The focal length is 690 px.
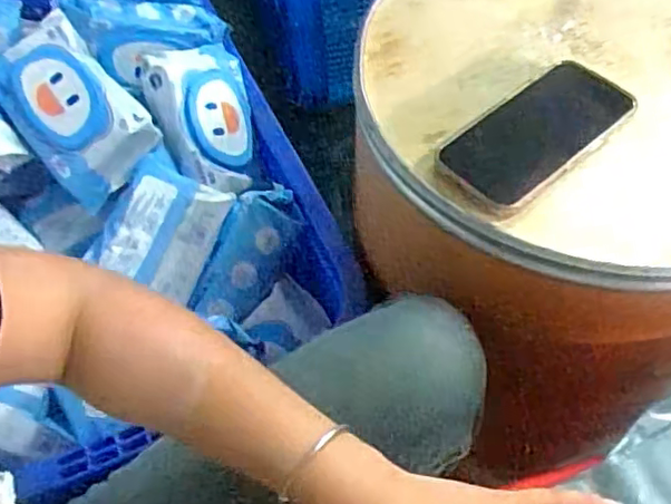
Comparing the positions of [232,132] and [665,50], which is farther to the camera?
[232,132]

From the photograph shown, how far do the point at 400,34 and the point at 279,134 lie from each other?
8.90 inches

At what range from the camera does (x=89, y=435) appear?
0.586 metres

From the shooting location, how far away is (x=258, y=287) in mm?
717

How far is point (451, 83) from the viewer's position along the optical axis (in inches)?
22.50

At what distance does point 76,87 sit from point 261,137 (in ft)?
0.672

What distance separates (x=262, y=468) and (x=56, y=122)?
0.479 meters

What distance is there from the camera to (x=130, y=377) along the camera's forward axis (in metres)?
0.403

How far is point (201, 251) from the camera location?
71.5 cm

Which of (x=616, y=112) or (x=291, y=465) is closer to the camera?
(x=291, y=465)

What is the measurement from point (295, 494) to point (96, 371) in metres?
0.136

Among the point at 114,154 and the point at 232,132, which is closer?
the point at 114,154

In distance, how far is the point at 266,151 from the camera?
794 millimetres

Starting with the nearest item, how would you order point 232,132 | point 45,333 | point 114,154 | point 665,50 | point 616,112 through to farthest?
point 45,333 → point 616,112 → point 665,50 → point 114,154 → point 232,132

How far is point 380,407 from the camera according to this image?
0.459 meters

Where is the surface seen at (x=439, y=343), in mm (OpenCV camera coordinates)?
(71, 62, 464)

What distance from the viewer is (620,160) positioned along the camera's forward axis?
0.500 metres

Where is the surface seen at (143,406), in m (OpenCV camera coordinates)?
(-0.114, 0.092, 0.407)

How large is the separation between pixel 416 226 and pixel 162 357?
0.342 metres

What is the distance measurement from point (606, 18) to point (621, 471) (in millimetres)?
392

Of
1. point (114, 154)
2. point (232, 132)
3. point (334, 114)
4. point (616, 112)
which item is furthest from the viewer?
point (334, 114)

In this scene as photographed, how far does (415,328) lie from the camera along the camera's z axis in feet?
1.563

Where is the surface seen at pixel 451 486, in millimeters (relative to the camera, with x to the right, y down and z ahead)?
(70, 141, 411)
